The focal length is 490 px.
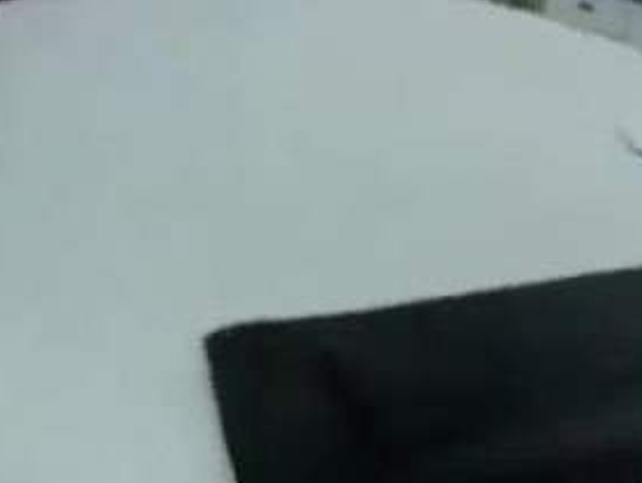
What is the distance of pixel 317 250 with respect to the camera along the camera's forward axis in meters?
0.208

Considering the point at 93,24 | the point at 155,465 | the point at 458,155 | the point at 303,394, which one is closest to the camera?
the point at 155,465

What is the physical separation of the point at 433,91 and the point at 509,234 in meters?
0.185

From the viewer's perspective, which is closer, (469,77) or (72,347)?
(72,347)

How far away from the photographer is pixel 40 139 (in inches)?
11.44

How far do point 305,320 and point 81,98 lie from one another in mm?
288

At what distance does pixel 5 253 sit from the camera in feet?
0.651

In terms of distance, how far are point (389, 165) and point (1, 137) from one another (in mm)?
270

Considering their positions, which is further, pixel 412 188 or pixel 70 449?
pixel 412 188

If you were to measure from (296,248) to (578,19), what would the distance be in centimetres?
224.5

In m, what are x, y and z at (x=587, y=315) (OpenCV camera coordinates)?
(0.108, 0.026, 0.176)

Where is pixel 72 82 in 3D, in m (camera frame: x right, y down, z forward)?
(-0.212, -0.149, 0.380)

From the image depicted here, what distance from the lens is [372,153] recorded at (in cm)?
28.0

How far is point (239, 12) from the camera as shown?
57.3 cm

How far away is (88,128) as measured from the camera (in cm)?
30.0

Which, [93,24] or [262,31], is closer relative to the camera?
[262,31]

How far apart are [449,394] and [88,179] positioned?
213 millimetres

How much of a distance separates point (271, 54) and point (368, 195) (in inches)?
9.55

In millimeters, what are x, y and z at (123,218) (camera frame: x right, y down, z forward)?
(-93, -13, 221)

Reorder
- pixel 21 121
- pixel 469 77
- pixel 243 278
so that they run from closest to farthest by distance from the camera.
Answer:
1. pixel 243 278
2. pixel 21 121
3. pixel 469 77

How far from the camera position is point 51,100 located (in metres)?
0.348

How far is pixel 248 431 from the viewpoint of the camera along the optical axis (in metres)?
0.137

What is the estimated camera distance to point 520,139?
32.1 cm
